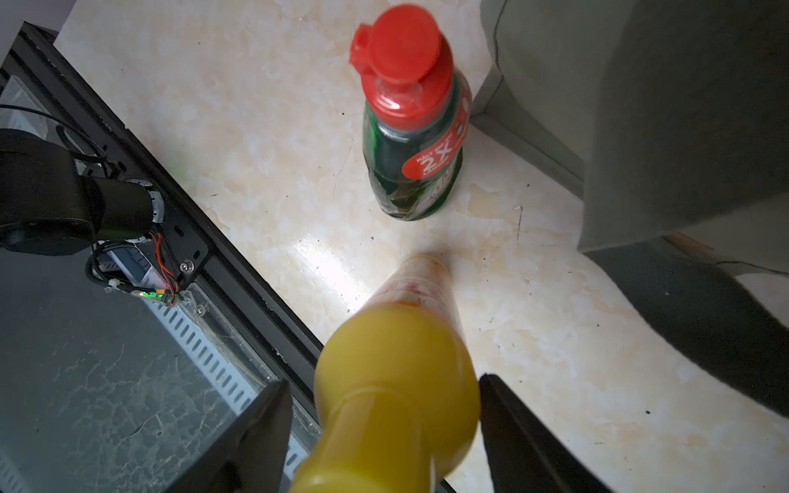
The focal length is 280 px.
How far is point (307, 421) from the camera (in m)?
0.31
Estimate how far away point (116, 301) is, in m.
0.35
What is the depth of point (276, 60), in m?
0.31
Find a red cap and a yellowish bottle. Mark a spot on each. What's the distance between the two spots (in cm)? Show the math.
Red cap: at (401, 54), depth ~ 8.0 cm
Yellowish bottle: at (395, 378), depth ~ 7.4 cm
Gap in the image plane ~ 8.5 cm
Depth gap = 8.0 - 7.4 = 0.6 cm
Distance = sqrt(gap in the image plane**2 + depth gap**2) = sqrt(8.5**2 + 0.6**2) = 8.5 cm
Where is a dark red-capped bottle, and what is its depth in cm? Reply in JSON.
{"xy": [417, 93], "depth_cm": 8.9}
